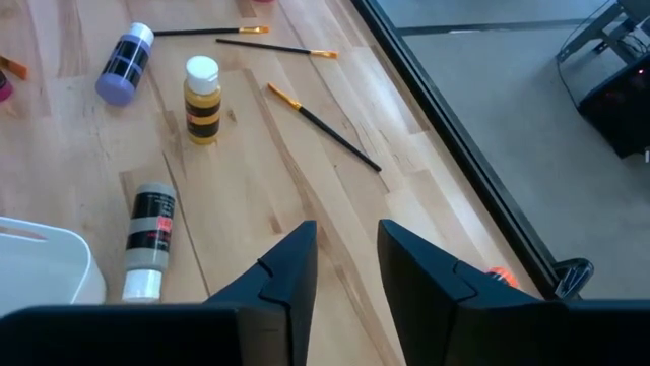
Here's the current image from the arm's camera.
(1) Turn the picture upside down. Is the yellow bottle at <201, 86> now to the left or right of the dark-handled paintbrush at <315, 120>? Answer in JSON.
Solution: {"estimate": "right"}
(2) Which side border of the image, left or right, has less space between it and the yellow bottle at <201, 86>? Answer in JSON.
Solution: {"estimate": "left"}
